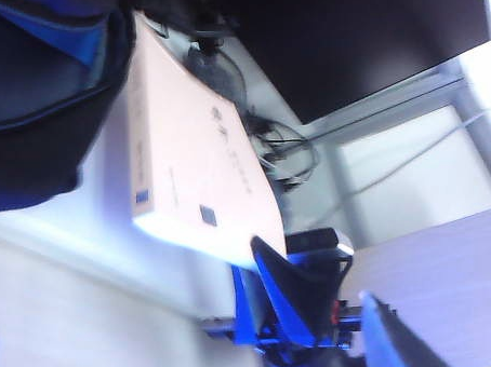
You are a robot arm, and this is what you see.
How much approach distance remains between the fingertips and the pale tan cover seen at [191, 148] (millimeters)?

around 264 mm

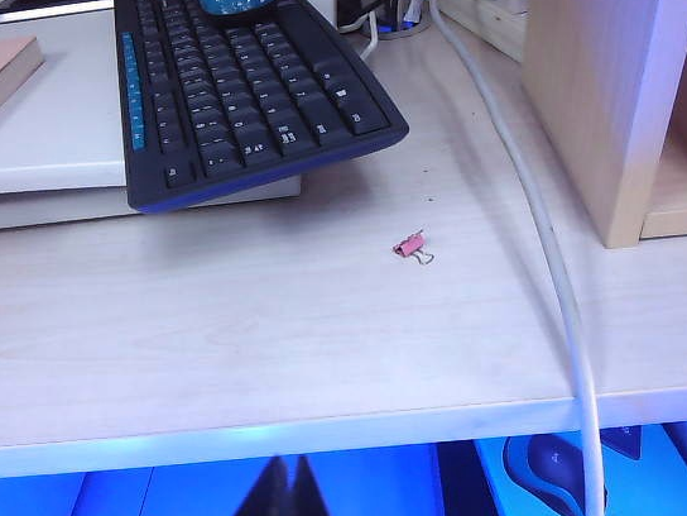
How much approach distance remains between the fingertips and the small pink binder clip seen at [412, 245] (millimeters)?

around 214 mm

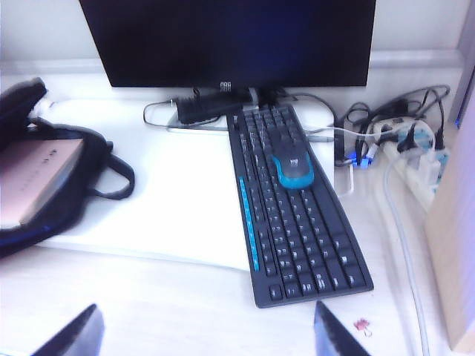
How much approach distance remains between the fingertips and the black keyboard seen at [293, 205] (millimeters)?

around 344 mm

